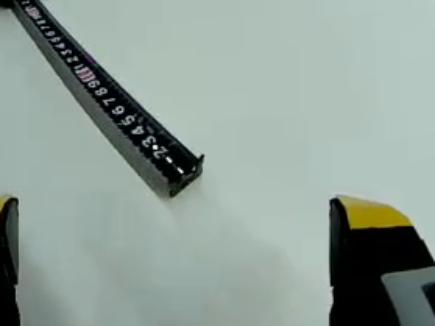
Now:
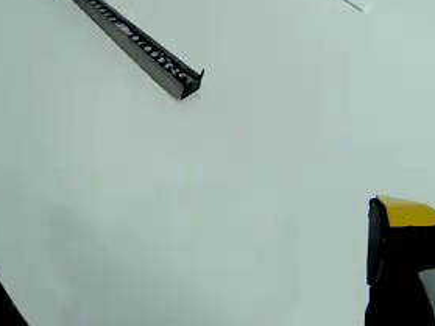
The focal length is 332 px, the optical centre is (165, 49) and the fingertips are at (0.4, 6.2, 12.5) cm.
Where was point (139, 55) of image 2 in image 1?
[106, 123]
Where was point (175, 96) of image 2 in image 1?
[162, 193]
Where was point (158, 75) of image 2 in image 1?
[134, 158]
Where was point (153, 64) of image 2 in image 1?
[126, 141]
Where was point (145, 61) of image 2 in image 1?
[115, 134]
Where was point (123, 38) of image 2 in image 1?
[85, 93]
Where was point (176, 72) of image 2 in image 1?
[162, 154]
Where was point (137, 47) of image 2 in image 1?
[103, 110]
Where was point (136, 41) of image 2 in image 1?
[102, 97]
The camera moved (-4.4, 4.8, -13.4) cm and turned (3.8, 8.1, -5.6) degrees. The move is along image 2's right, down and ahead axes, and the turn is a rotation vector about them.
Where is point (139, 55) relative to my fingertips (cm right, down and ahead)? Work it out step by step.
In image 1: (106, 123)
Lens distortion: small
Without the rotation = (106, 123) rotated by (-3.8, -8.1, 5.6) degrees = (46, 141)
Shift in x = 46 − 139 = -93 px
Pixels from centre = 46 − 165 = -119 px
Depth = (focal length × move right − pixels from centre × move ahead) / shift = (332 × (-4.4) − (-119) × (-13.4)) / (-93) = (-1460.8 − 1594.6) / (-93) = -3055.4 / (-93) = 32.9 cm
Right of the camera = (x − centre x) × depth / focal length = (139 − 165) × 32.9 / 332 = -2.6 cm
Down from the camera = (y − centre y) × depth / focal length = (55 − 49) × 32.9 / 332 = 0.6 cm
From the fingertips = (right, down, depth) − fingertips = (-2.6, 0.6, 32.9) − (0.4, 6.2, 12.5) = (-3.0, -5.6, 20.4) cm
Between the fingers? no
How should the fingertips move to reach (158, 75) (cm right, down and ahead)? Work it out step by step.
In image 1: (134, 158)
Lens distortion: small
Without the rotation = (134, 158) rotated by (-3.8, -8.1, 5.6) degrees = (72, 180)
Shift in y = 180 − 75 = 105 px
Pixels from centre = 180 − 49 = 131 px
Depth = (focal length × move down − pixels from centre × move ahead) / shift = (332 × 4.8 − 131 × (-13.4)) / 105 = (1593.6 − (-1755.4)) / 105 = 3349 / 105 = 31.9 cm
Right of the camera = (x − centre x) × depth / focal length = (158 − 165) × 31.9 / 332 = -0.7 cm
Down from the camera = (y − centre y) × depth / focal length = (75 − 49) × 31.9 / 332 = 2.5 cm
From the fingertips = (right, down, depth) − fingertips = (-0.7, 2.5, 31.9) − (0.4, 6.2, 12.5) = (-1.1, -3.7, 19.4) cm
Between the fingers? no
